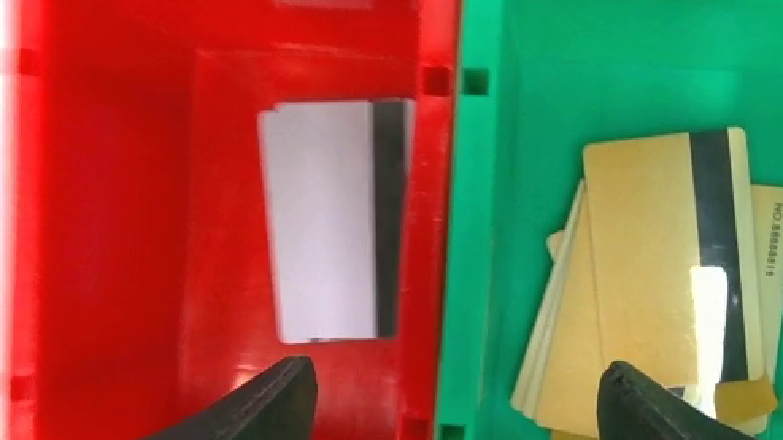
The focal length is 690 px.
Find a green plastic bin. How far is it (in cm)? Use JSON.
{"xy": [634, 40], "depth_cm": 20.7}
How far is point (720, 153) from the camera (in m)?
0.227
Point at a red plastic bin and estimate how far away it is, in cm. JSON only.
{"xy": [167, 51], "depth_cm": 23.6}
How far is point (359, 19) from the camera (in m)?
0.206
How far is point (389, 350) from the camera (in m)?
0.254
